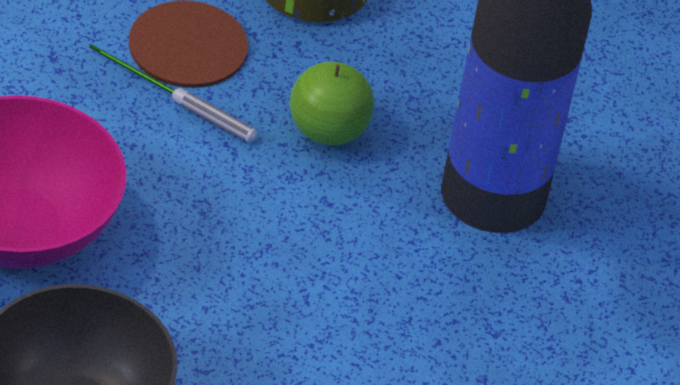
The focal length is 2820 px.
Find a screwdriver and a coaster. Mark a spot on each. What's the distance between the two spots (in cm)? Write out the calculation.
Screwdriver: pixel (195, 104), depth ~ 201.9 cm
Coaster: pixel (188, 44), depth ~ 206.9 cm
Offset across the image ~ 4.6 cm
Depth offset = 206.9 - 201.9 = 5.0 cm
Total distance = sqrt(offset across the image**2 + depth offset**2) = sqrt(4.6**2 + 5.0**2) = 6.8 cm
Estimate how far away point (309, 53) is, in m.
2.083
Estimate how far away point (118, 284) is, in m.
1.910
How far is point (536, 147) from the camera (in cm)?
192.2
